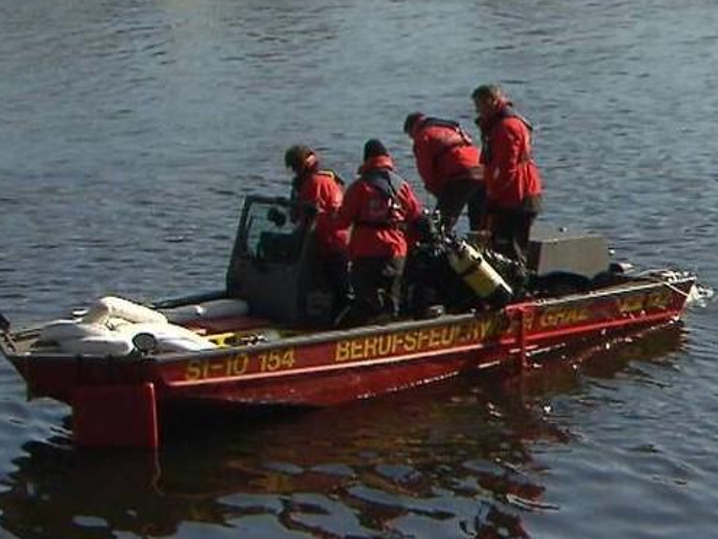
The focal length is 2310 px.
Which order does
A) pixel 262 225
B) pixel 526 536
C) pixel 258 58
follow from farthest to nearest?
pixel 258 58 → pixel 262 225 → pixel 526 536

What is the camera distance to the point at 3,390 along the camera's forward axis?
52.5ft

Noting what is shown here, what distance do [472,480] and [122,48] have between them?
17696 mm

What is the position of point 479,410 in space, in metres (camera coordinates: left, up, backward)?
(-0.82, -0.96, -15.60)

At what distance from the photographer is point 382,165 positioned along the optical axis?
1517 cm

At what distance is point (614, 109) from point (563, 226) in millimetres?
5377

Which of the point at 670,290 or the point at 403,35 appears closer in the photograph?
the point at 670,290

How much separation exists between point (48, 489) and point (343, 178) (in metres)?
9.13

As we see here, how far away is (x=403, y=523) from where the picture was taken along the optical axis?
1336 centimetres

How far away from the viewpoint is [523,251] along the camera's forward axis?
1660cm

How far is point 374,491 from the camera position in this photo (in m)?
14.0

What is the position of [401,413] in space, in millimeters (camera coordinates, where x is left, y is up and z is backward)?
(-285, -961, -15406)

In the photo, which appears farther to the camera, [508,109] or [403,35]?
[403,35]

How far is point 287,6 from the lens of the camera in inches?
1328

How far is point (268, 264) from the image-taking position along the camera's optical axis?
621 inches

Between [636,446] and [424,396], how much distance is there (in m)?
1.73

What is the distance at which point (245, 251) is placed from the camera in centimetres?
1596

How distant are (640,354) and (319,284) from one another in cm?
264

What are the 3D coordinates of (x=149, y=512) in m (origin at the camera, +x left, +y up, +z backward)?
(1.23, -1.42, -13.67)

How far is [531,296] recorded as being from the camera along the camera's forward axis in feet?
54.2

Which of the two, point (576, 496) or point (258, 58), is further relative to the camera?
point (258, 58)

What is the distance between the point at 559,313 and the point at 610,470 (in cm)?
242

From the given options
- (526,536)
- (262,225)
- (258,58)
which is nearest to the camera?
(526,536)
